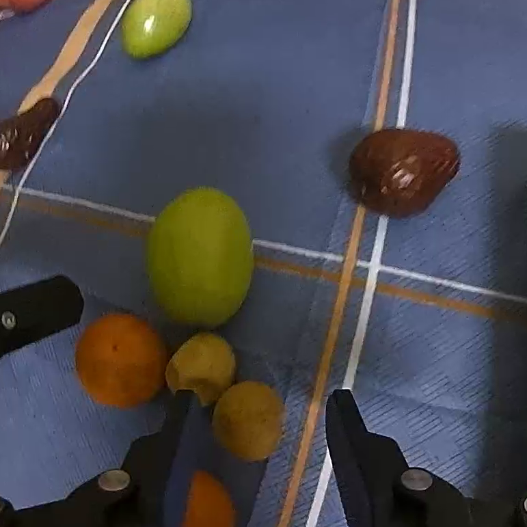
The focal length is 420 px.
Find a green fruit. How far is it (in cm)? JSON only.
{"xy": [198, 242], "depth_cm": 13.5}
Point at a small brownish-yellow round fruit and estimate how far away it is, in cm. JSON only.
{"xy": [247, 421], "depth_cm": 12.8}
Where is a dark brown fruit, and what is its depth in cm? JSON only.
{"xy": [399, 171], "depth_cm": 13.2}
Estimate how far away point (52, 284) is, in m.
0.127
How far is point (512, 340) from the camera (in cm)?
12.9
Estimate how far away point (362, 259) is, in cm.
15.2
